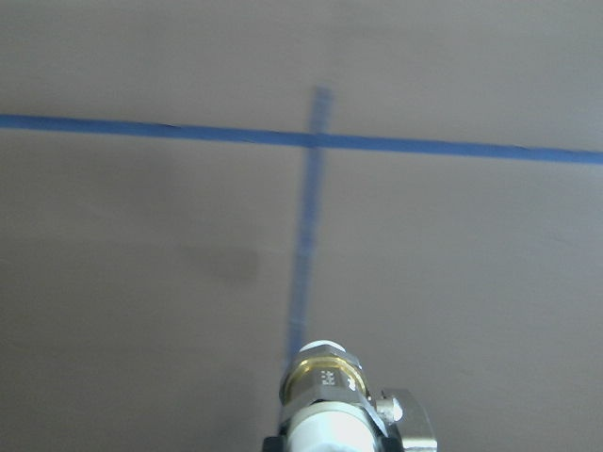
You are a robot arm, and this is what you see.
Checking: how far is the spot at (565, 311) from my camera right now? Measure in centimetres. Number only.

32.7

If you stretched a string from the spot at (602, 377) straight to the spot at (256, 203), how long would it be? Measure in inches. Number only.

11.5

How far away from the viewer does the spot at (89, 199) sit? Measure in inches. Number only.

11.9

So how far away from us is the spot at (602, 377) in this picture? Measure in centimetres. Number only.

33.1

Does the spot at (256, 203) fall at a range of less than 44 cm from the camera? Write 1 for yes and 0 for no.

1

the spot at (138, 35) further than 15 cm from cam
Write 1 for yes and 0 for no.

1

